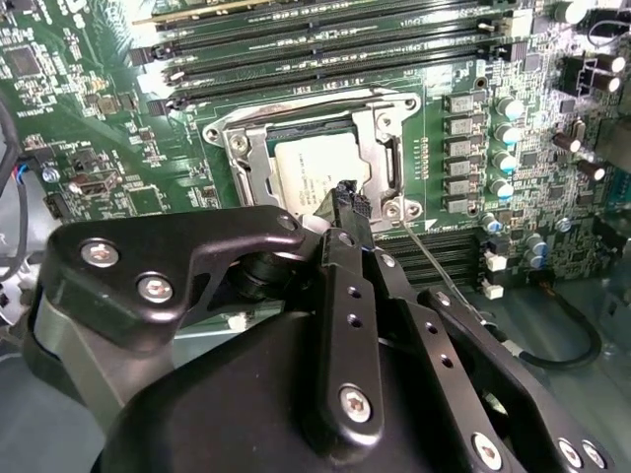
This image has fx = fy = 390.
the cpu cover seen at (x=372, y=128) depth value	17.8 cm
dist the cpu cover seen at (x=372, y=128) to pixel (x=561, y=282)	15.5 cm
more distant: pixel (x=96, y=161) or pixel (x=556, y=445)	pixel (x=96, y=161)
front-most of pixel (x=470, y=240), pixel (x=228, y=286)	pixel (x=228, y=286)
